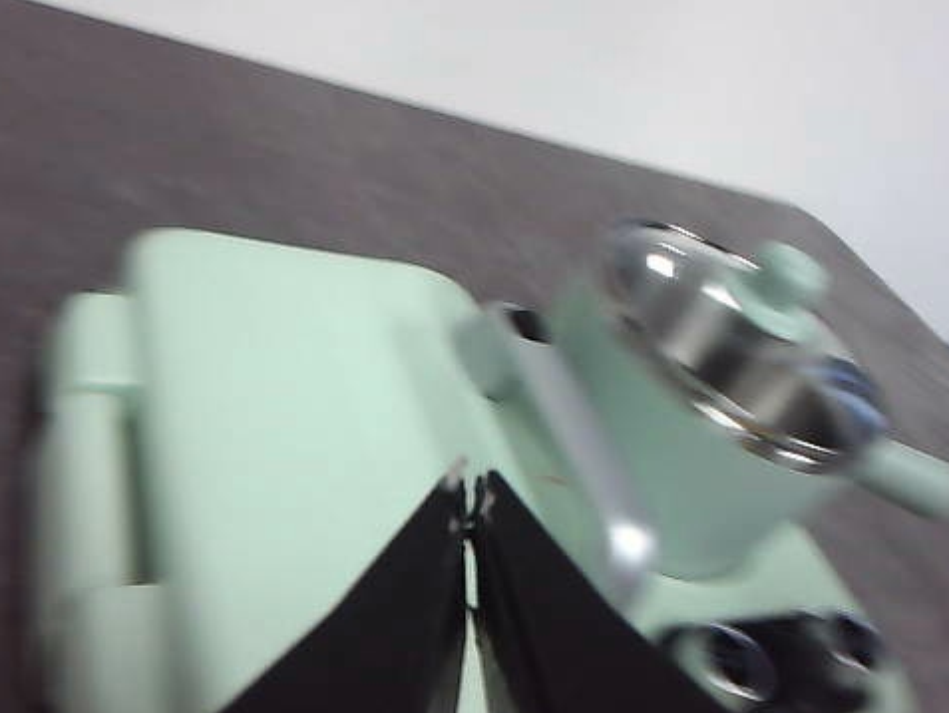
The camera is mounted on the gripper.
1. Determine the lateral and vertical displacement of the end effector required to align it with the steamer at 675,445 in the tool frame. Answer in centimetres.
It's 8.2 centimetres to the right and 11.8 centimetres down.
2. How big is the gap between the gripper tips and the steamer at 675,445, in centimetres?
About 26.0 centimetres from the steamer at 675,445.
